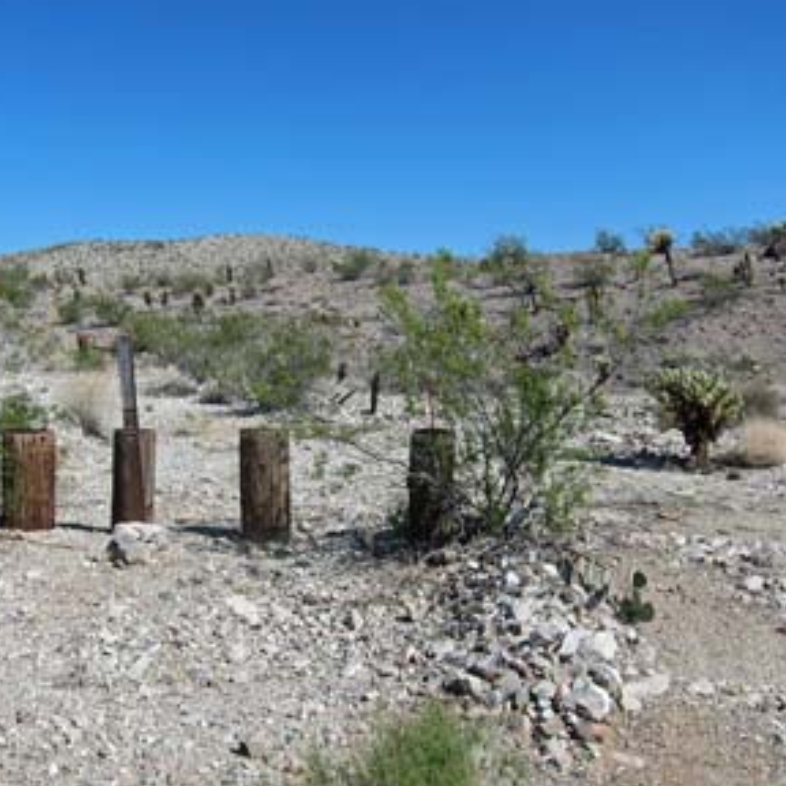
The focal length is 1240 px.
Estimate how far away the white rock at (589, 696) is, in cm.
545.3
